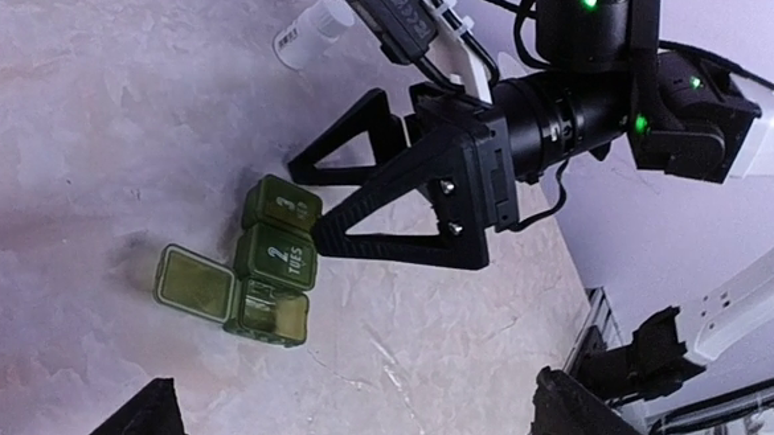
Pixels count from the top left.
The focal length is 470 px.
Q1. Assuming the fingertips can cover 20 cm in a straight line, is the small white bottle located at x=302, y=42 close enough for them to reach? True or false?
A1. false

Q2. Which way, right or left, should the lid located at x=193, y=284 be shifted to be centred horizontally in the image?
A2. right

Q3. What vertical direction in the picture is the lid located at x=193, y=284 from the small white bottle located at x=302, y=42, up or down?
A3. down

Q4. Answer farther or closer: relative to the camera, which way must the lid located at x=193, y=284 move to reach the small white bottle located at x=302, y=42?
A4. farther

